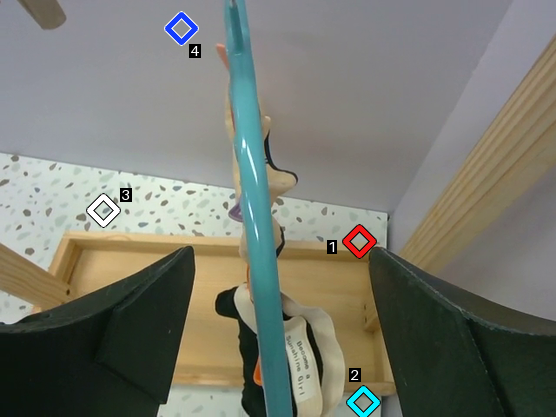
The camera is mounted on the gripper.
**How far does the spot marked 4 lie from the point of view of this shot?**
43.1 centimeters.

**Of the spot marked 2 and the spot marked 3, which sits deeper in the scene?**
The spot marked 3.

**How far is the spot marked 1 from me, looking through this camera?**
66.8 centimeters.

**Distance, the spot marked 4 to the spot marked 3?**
42.1 centimeters.

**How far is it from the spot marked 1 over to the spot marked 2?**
28.0 centimeters.

